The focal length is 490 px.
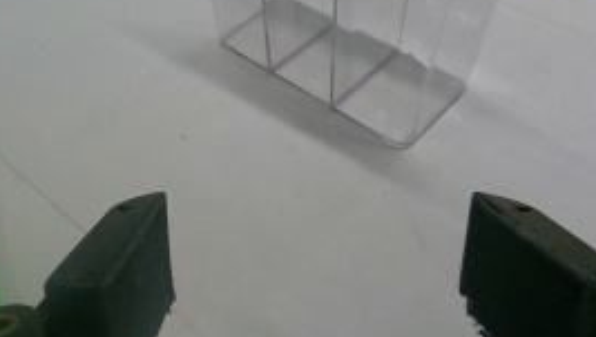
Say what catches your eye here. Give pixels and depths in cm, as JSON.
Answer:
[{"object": "holder", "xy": [353, 21], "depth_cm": 19.6}]

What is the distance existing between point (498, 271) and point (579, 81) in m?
0.205

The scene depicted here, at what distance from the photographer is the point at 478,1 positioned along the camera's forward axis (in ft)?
0.633

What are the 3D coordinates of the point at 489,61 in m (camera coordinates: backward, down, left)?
(-0.265, -0.056, -0.101)

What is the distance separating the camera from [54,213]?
20.9cm

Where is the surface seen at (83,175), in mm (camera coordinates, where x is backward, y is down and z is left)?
(-222, 3, 100)

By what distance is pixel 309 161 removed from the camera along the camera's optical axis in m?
0.225

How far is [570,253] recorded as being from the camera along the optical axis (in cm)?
7.7

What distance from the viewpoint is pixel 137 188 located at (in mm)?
216

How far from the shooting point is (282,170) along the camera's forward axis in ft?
0.725

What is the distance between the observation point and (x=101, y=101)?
252 mm

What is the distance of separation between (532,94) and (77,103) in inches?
9.15

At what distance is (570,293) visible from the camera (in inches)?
2.83

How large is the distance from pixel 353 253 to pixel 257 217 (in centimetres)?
4.3

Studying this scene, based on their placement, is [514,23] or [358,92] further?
[514,23]

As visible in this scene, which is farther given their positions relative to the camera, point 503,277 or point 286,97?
point 286,97

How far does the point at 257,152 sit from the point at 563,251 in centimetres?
16.4

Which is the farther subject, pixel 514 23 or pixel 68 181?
pixel 514 23
